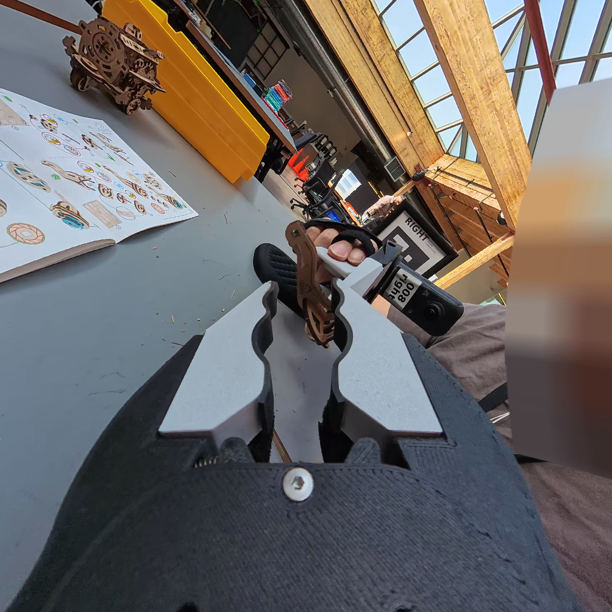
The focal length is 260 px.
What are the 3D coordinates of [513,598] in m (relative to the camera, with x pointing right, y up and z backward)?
(0.031, -0.043, -0.038)

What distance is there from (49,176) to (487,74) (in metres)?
5.286

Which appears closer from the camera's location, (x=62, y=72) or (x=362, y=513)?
(x=362, y=513)

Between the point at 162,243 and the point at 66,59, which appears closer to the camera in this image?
the point at 162,243

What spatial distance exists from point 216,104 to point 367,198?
4.744 m

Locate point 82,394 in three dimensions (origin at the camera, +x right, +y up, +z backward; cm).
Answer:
(-11.7, -4.6, -13.4)

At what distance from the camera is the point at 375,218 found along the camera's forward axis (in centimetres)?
452.7

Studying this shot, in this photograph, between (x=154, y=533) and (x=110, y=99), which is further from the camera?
(x=110, y=99)

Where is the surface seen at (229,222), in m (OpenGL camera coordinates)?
(-0.120, 0.130, -0.401)

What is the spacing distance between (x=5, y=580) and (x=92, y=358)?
0.090m

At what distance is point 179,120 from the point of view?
451 mm

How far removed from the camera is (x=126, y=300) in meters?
0.186

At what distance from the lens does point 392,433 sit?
0.206ft

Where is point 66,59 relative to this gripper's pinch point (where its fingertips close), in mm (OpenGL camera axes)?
(-300, 296, -170)

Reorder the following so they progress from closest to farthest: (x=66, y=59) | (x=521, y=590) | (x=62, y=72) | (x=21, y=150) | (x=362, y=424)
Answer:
1. (x=521, y=590)
2. (x=362, y=424)
3. (x=21, y=150)
4. (x=62, y=72)
5. (x=66, y=59)

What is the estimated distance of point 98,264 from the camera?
0.187 metres

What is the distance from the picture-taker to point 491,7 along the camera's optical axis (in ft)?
13.958

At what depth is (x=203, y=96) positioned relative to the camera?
0.428 meters

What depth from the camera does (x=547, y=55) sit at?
3.252 m

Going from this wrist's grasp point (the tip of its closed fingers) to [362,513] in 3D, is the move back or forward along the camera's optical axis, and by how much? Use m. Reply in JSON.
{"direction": "back", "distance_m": 0.107}

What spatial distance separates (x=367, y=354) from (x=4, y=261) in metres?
0.189

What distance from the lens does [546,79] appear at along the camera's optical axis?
11.173ft

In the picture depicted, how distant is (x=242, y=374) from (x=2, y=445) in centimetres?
11.3

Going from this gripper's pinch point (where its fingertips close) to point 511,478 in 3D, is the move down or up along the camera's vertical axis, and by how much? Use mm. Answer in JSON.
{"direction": "down", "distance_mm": 51}

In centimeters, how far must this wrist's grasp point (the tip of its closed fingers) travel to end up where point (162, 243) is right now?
18.0

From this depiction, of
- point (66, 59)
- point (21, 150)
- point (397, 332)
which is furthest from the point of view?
point (66, 59)

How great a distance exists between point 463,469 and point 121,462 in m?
0.075
